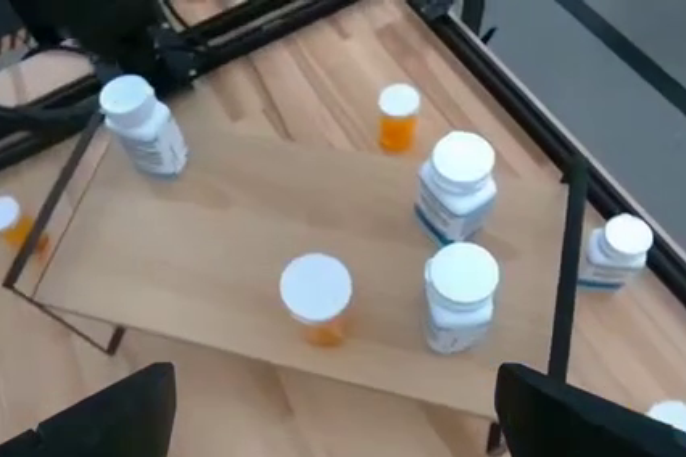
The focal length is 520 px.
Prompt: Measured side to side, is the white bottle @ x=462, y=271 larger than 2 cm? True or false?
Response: true

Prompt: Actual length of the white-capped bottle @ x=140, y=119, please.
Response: It measures roughly 8.9 cm.

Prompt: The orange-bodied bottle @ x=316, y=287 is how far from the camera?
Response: Its depth is about 32.7 cm.

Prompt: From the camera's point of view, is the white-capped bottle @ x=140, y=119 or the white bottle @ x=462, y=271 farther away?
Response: It would be the white-capped bottle.

